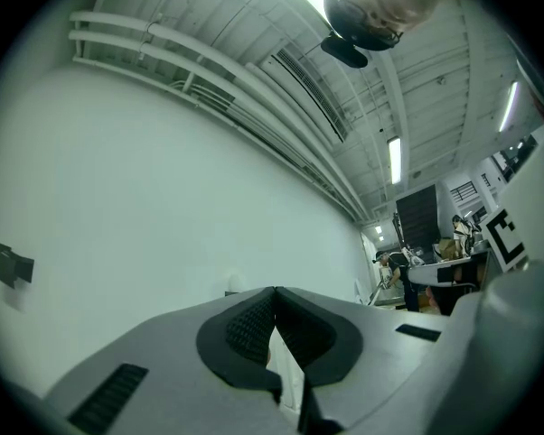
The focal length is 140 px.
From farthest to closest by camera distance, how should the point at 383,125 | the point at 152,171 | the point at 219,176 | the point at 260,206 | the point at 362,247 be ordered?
the point at 362,247
the point at 383,125
the point at 260,206
the point at 219,176
the point at 152,171

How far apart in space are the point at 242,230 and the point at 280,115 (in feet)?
4.084

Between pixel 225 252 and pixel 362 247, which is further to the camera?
pixel 362 247

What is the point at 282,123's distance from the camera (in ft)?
4.269

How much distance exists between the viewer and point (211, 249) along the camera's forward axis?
0.749 m

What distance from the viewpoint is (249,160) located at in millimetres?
1337

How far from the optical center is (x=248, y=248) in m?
0.936

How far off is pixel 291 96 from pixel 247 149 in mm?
739

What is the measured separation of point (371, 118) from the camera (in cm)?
149.7

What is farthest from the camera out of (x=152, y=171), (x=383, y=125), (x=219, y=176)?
(x=383, y=125)

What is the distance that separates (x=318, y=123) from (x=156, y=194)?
1747 millimetres

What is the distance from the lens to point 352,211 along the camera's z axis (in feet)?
10.731

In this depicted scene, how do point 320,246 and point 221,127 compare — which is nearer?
point 221,127

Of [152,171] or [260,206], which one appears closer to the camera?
[152,171]

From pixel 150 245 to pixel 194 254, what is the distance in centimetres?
23.5

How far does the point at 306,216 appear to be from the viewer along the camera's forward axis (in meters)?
1.758

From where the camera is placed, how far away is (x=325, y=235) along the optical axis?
1987mm

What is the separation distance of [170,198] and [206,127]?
81.6 centimetres

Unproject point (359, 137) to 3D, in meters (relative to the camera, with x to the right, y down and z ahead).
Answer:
(1.402, -1.307, 1.804)

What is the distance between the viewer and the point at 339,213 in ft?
9.893

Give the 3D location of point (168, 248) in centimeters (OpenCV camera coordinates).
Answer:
(-53.0, 15.7, 59.2)

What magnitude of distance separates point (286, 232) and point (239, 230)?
1.731 feet

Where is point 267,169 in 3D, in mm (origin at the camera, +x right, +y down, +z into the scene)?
(-47, -552, 1506)
